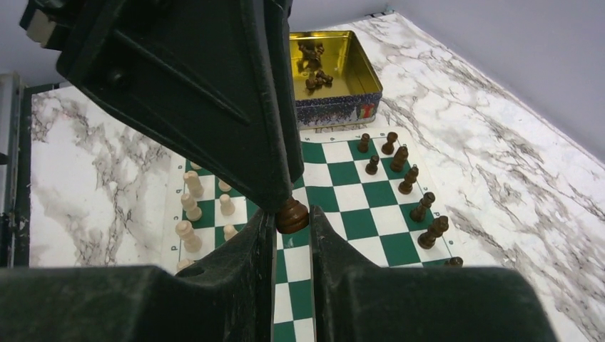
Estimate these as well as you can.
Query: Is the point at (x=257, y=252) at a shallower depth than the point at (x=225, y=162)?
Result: yes
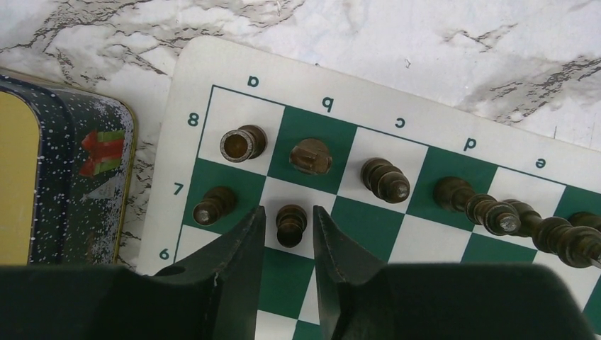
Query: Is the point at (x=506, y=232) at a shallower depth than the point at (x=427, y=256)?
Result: yes
